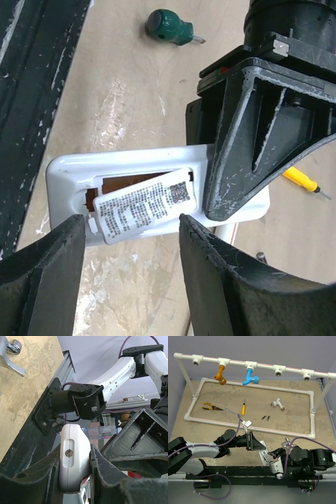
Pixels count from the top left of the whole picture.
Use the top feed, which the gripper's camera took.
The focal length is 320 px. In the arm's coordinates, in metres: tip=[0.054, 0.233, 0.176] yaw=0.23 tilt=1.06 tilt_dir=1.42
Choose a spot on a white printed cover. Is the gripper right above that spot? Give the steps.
White printed cover: at (142, 205)
Spot straight below the gripper: (120, 220)
Offset right in the image ≈ 0.011 m
Offset up in the image ≈ 0.008 m
Image right, in the arm's axes = (cos(yaw), sin(yaw)) = (cos(0.23), sin(0.23)) = (0.974, 0.228)
Image up, in the arm's axes = (-sin(yaw), cos(yaw)) = (-0.228, 0.974)
Move = offset right * image right + offset up * image up = 0.011 * (0.974, 0.228) + 0.008 * (-0.228, 0.974) = (0.009, 0.010) m
Target = tip + move = (0.054, 0.233) + (0.009, 0.010) = (0.063, 0.243) m
Distance to move = sqrt(0.009^2 + 0.010^2) = 0.013 m
Lined up (within 0.02 m)? 0.013 < 0.02, so yes
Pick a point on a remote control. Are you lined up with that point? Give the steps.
Remote control: at (66, 172)
Spot straight below the gripper: (120, 220)
Offset right in the image ≈ -0.025 m
Offset up in the image ≈ 0.024 m
Image right, in the arm's axes = (cos(yaw), sin(yaw)) = (cos(0.23), sin(0.23)) = (0.974, 0.228)
Image up, in the arm's axes = (-sin(yaw), cos(yaw)) = (-0.228, 0.974)
Move = offset right * image right + offset up * image up = -0.025 * (0.974, 0.228) + 0.024 * (-0.228, 0.974) = (-0.030, 0.018) m
Target = tip + move = (0.054, 0.233) + (-0.030, 0.018) = (0.024, 0.251) m
Distance to move = sqrt((-0.030)^2 + 0.018^2) = 0.035 m
Lined up (within 0.02 m)? 0.035 >= 0.02, so no
